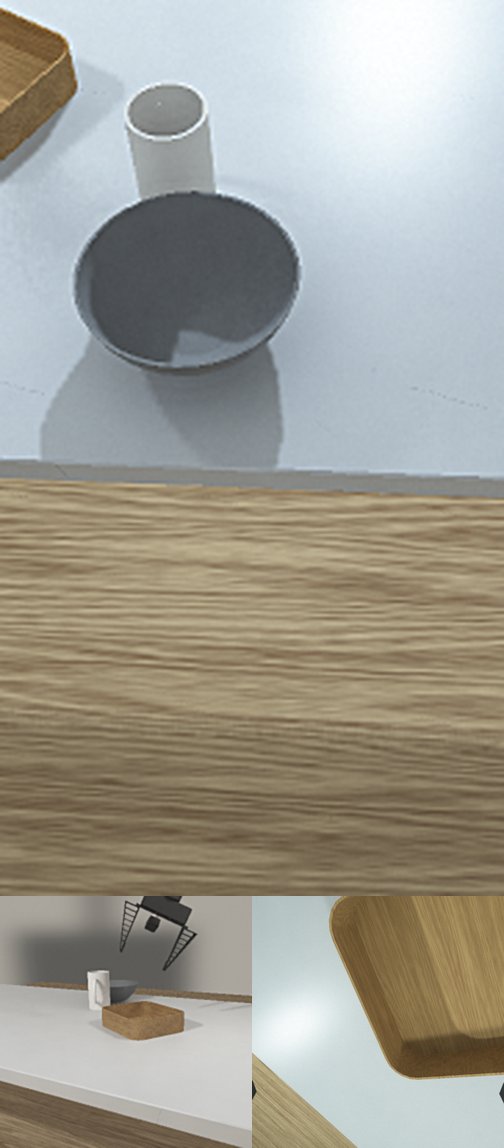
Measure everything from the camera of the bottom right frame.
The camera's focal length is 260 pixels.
L/R offset to the tray near (448, 980) from the tips?
[1] left by 66 mm [2] right by 66 mm
Answer: [2] right by 66 mm
how much further does the gripper need to advance to be level with the tray near (448, 980)
[1] 284 mm [2] 146 mm
Answer: [2] 146 mm
